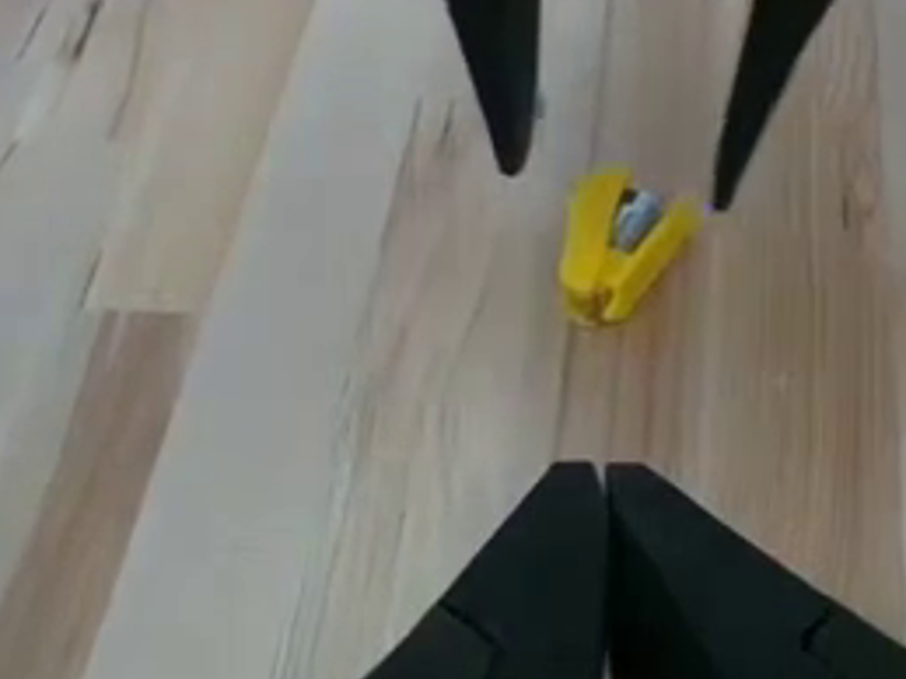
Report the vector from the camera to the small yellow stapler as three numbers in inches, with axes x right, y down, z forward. (1.2, -0.8, 11.0)
